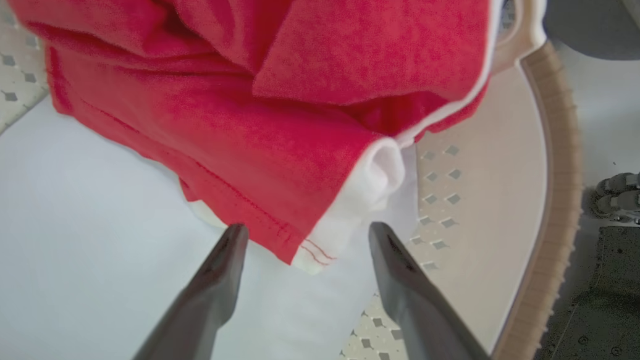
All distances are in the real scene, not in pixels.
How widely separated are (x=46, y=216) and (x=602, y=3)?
0.420 metres

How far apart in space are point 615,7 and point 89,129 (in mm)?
391

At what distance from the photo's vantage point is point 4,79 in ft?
0.429

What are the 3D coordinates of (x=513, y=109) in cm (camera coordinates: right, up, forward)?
(7.8, 2.8, 12.8)

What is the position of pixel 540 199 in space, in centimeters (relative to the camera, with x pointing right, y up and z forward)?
(8.3, -0.8, 11.6)

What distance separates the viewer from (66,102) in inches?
5.78

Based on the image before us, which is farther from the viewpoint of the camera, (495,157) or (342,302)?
(342,302)

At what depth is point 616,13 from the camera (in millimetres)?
255

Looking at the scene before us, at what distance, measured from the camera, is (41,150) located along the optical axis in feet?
0.472

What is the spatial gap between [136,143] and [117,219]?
0.045 m

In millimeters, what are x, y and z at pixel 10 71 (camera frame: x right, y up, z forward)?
(-147, 52, 132)

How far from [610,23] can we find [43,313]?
0.455 metres

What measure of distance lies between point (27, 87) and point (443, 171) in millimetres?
218

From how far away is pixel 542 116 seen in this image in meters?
0.118

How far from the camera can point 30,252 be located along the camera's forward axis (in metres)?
0.135

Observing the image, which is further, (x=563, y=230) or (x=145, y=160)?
(x=145, y=160)

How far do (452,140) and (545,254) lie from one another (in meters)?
0.068

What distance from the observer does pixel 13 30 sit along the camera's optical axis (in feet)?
0.405

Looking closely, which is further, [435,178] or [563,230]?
[435,178]

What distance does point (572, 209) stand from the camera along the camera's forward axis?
10.5 cm

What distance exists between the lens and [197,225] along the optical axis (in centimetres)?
17.1
